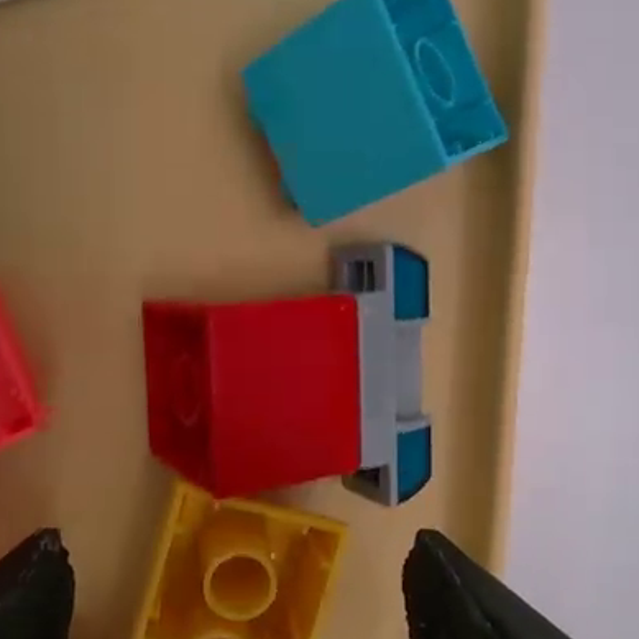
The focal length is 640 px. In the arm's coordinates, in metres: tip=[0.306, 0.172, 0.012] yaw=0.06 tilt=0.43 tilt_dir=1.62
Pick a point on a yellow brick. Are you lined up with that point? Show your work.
Yellow brick: at (239, 582)
Where the gripper would land: (235, 521)
Offset right in the picture ≈ 0.000 m
Offset up in the picture ≈ -0.012 m
Picture right, in the arm's axes = (cos(yaw), sin(yaw)) = (cos(0.06), sin(0.06)) = (0.998, 0.060)
Picture up, in the arm's axes = (-sin(yaw), cos(yaw)) = (-0.060, 0.998)
Move = offset right * picture right + offset up * picture up = 0.000 * (0.998, 0.060) + (-0.012) * (-0.060, 0.998) = (0.001, -0.012) m
Goal = tip + move = (0.306, 0.172) + (0.001, -0.012) = (0.307, 0.160) m
Distance to move = sqrt(0.001^2 + (-0.012)^2) = 0.012 m
Lined up (within 0.02 m)? 0.012 < 0.02, so yes
